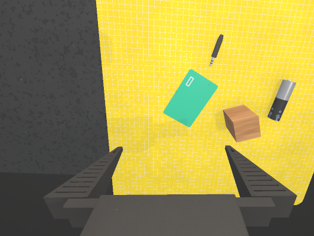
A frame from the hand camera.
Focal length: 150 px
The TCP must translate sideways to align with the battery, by six inches to the right.
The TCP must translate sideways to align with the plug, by two inches to the right.
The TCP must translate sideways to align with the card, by one inch to the right.
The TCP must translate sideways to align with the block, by four inches to the right.
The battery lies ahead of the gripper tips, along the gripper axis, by four inches.
